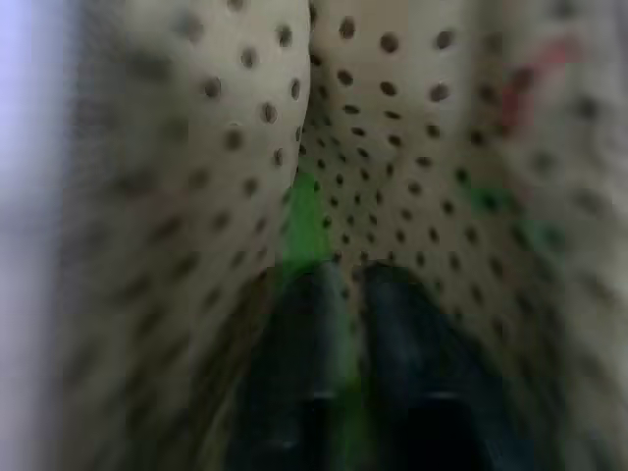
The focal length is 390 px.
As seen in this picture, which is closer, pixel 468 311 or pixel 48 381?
pixel 48 381

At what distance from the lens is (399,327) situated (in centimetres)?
6.9

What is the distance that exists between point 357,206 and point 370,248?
0.013 meters

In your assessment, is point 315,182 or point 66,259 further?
point 315,182

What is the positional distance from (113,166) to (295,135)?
0.140ft

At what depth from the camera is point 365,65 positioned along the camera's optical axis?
7.9cm

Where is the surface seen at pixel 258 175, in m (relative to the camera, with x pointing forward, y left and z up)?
(0.080, 0.011, 0.012)

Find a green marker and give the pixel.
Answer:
(305, 221)

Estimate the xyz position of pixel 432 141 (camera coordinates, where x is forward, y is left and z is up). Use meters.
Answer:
(0.083, -0.026, 0.020)

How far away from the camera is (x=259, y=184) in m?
0.081

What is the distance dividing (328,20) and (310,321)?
0.059 meters

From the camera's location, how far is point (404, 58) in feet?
0.243

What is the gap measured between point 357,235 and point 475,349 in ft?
0.164

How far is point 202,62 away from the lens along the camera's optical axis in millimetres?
64

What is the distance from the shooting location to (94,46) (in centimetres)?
5.7

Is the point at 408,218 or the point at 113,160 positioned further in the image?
the point at 408,218

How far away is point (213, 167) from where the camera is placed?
0.068 meters

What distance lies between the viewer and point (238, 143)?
0.072 metres
